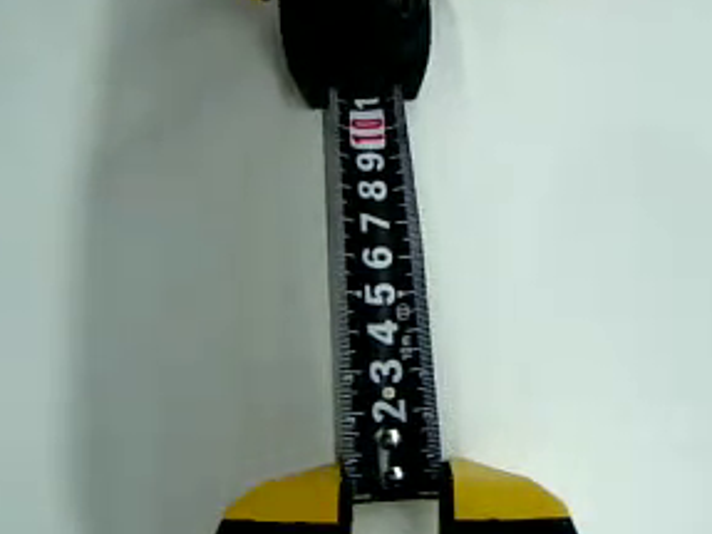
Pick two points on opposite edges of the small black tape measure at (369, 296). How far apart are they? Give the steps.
Real span ~ 2.3 cm
Edges: (331, 300), (425, 292)
Apparent span = sqrt((425 - 331)**2 + (300 - 292)**2) = 94 px
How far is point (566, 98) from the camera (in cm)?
16.4
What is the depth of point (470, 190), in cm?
15.3
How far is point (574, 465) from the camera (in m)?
0.122
